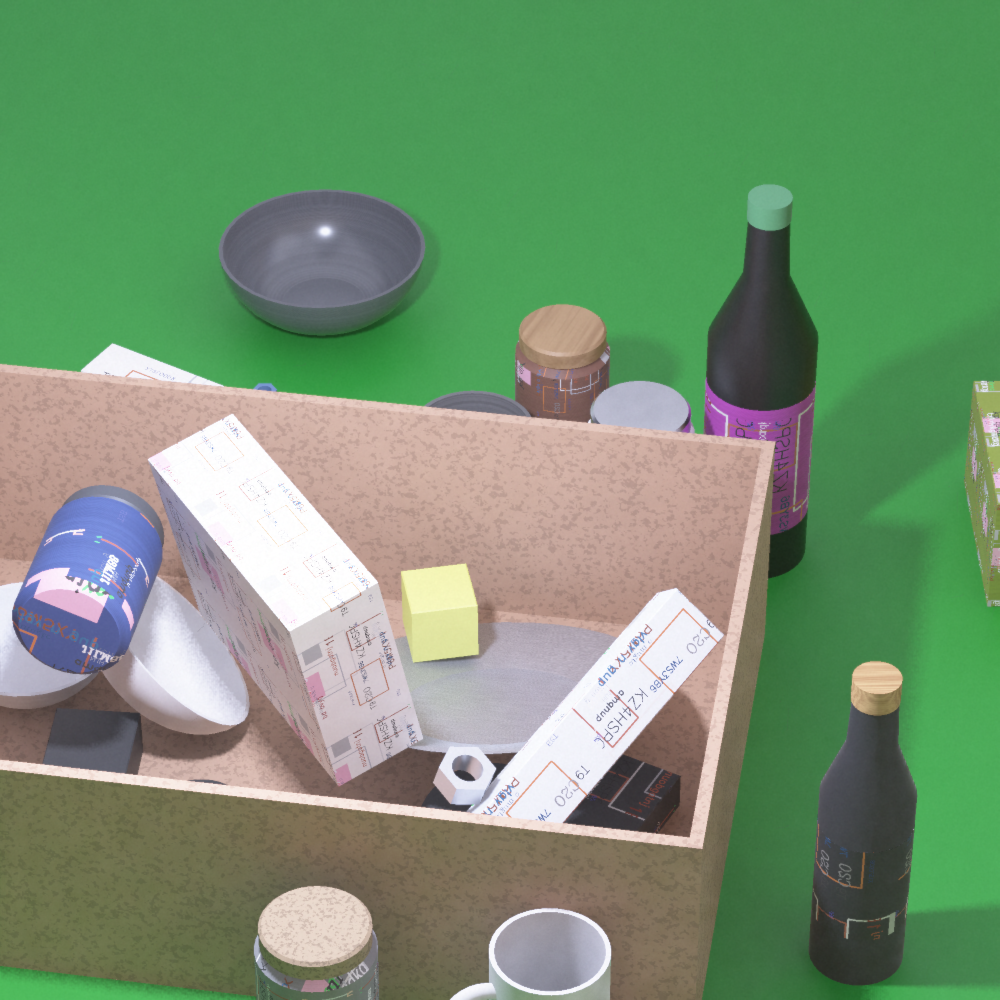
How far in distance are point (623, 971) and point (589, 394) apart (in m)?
0.544

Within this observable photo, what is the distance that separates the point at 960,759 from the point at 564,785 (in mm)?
328

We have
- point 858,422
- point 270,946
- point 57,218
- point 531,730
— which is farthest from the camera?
point 57,218

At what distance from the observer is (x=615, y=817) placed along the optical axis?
2.600 meters

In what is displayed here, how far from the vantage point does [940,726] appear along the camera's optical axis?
2.716m

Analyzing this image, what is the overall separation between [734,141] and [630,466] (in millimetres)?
639

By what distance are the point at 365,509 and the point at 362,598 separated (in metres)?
0.305

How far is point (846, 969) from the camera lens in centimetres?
251.8

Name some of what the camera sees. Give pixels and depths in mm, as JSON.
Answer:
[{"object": "bowl", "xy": [322, 260], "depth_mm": 3128}, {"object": "nut", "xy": [470, 765], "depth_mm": 2516}]

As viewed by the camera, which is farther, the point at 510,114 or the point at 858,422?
the point at 510,114

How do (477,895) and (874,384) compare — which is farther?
(874,384)

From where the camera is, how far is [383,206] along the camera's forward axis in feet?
10.207

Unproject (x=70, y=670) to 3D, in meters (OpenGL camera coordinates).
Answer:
(-0.275, -0.109, -2.567)

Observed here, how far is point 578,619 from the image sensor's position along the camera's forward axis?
2.799 metres

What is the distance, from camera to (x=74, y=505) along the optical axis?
2.601 meters

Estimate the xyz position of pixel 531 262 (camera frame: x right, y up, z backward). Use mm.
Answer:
(25, 186, -3142)

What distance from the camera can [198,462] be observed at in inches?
101.23

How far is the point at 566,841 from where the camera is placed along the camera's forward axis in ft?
7.842
